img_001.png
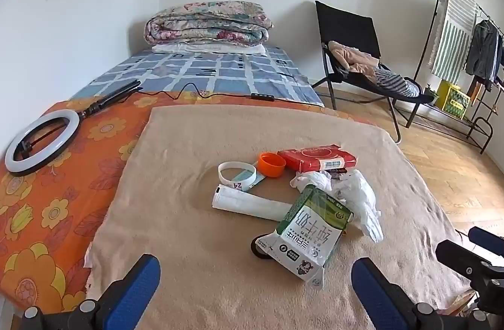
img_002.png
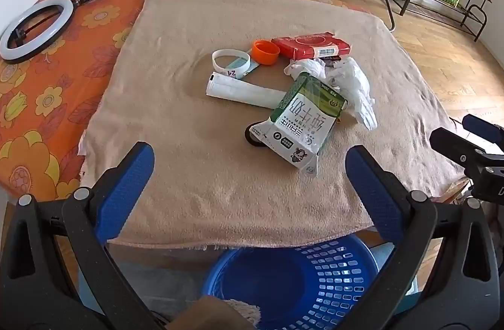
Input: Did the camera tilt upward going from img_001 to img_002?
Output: no
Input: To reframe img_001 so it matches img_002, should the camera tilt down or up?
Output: down
